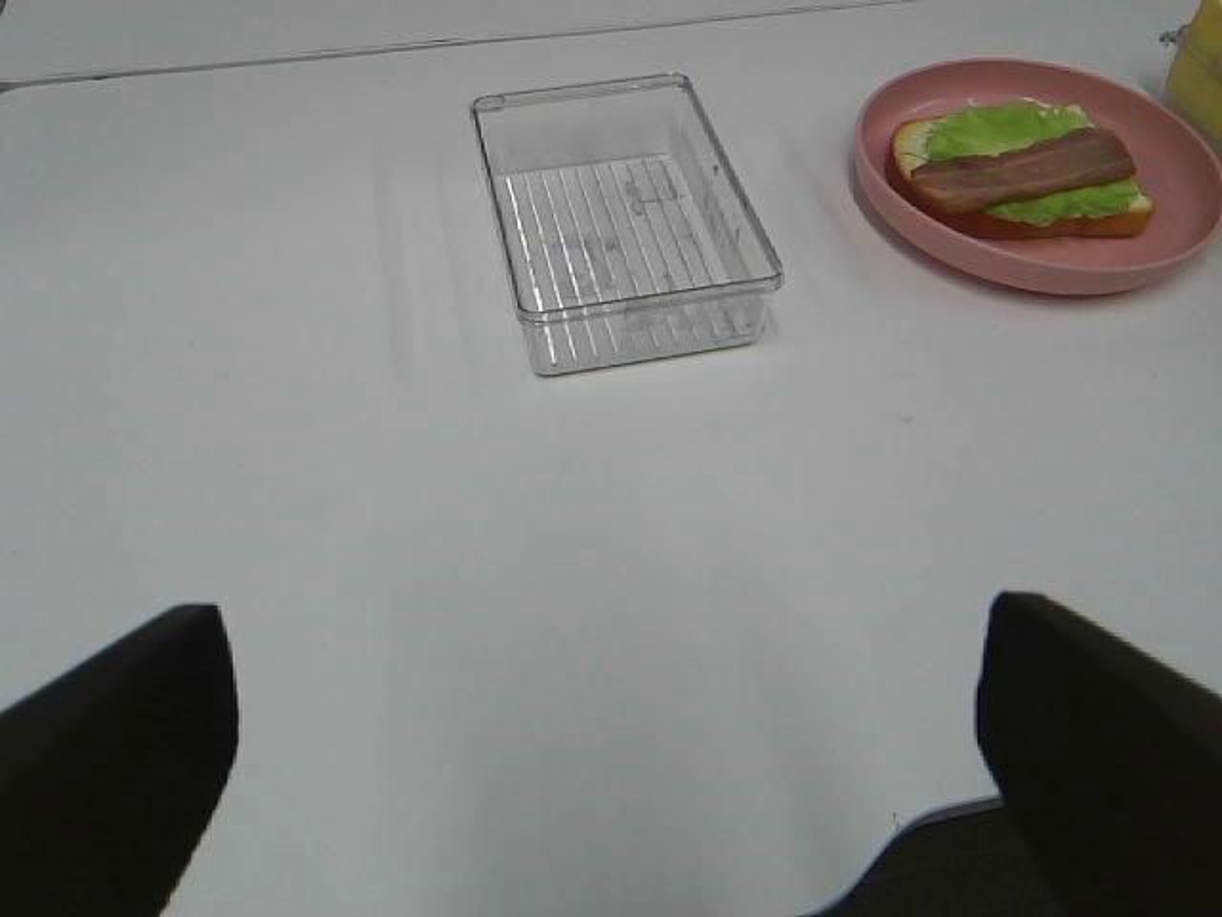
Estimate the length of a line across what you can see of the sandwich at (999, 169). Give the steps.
Real size ≈ 13.5 cm
Edges: (894, 172), (1135, 166)
Size in the image = √((1135 − 894)² + (172 − 166)²) = 241 px
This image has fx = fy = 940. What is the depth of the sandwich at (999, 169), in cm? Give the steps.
Depth = focal length × real size / size in the image = 940 × 13.5 / 241 = 52.7 cm
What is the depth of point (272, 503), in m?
0.430
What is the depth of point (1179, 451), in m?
0.454
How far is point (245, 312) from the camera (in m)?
0.509
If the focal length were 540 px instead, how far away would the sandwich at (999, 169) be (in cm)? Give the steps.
Depth = focal length × real size / size in the image = 540 × 13.5 / 241 = 30.2 cm
